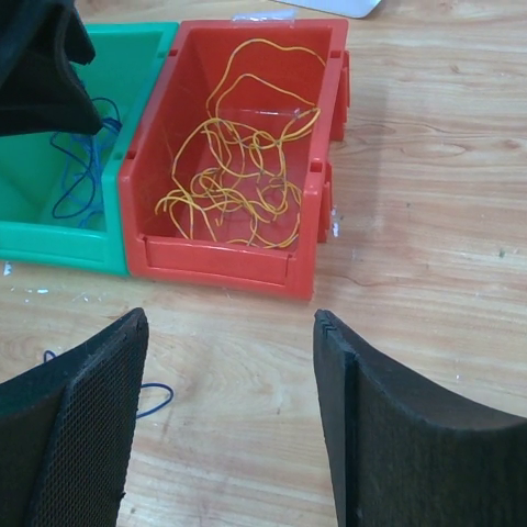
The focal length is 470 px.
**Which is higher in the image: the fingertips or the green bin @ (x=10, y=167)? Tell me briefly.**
In the image, the green bin @ (x=10, y=167) appears higher than the fingertips.

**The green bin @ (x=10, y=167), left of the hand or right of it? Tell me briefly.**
Left, I think.

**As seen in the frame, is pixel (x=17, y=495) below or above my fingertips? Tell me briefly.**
In the frame, pixel (x=17, y=495) is below the fingertips.

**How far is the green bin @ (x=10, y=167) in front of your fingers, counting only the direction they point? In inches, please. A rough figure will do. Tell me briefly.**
8 in from the fingertips.

